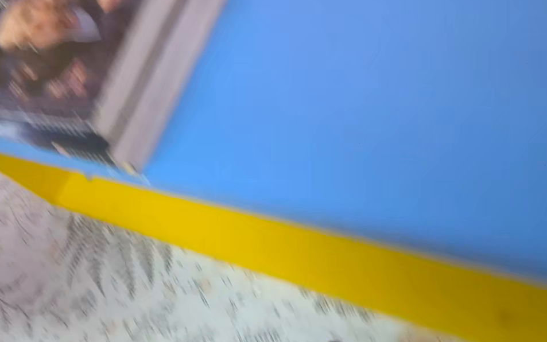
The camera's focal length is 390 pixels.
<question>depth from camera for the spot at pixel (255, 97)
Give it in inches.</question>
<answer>7.2 inches.</answer>
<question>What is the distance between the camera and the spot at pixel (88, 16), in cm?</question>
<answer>18.1 centimetres.</answer>
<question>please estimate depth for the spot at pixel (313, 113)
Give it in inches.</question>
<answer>6.8 inches.</answer>
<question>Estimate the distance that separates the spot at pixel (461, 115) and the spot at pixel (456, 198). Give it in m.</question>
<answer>0.030 metres.</answer>
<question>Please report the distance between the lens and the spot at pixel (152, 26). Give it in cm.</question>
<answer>17.2 centimetres.</answer>
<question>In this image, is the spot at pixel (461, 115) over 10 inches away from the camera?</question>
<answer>Nope.</answer>
